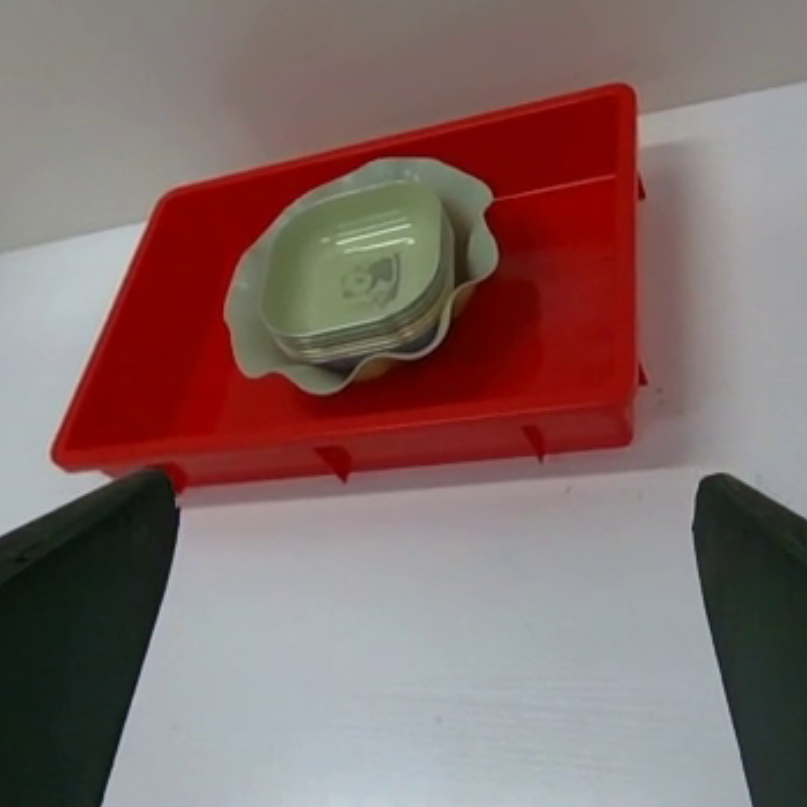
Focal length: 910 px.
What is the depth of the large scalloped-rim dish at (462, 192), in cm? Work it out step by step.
Actual size ~ 20.8 cm
Opposite edges: (230, 327), (484, 224)
Size in the image = sqrt((484 - 230)**2 + (327 - 224)**2) = 274 px
Depth = focal length * actual size / size in the image = 910 * 20.8 / 274 = 69.1 cm
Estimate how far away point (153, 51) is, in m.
0.772
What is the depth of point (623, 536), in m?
0.548
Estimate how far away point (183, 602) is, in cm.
63.9
